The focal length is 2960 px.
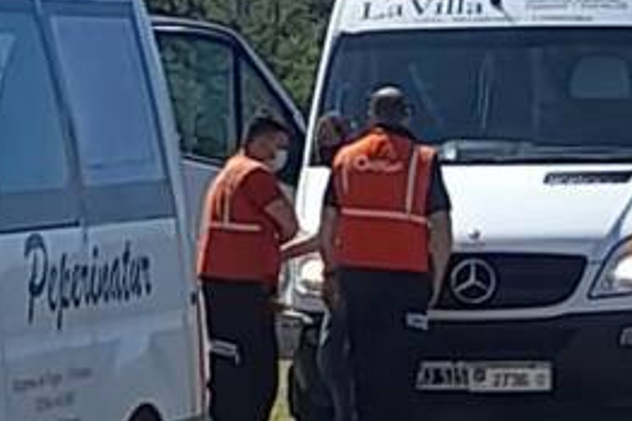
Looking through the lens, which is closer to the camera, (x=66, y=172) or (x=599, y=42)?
(x=66, y=172)

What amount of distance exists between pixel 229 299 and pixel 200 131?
2908 mm

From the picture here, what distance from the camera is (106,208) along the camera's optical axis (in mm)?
9386

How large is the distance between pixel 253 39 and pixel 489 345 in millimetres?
29274

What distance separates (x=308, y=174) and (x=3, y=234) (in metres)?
7.39

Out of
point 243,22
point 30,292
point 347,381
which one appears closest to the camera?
point 30,292

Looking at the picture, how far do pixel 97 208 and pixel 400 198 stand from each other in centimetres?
475

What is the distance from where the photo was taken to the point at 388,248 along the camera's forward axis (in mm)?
13915

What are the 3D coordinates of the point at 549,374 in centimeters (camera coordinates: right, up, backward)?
(116, -82, -1477)

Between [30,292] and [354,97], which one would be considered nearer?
[30,292]

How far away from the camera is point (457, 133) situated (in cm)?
1598

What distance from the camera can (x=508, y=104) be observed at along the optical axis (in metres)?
16.0

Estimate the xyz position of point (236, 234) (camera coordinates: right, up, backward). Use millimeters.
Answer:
(-379, -115, -14216)

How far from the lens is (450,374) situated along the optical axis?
585 inches

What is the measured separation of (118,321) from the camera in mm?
9396

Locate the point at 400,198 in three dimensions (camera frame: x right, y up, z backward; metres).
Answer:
(0.39, 0.06, -13.92)

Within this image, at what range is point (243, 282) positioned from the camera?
1422 centimetres

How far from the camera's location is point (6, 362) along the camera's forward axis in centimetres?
843

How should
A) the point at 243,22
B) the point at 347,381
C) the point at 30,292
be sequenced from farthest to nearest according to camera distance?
the point at 243,22
the point at 347,381
the point at 30,292

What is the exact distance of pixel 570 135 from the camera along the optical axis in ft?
52.0

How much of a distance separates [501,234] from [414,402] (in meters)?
0.95

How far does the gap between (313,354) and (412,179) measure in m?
1.47

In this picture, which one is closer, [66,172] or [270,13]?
[66,172]
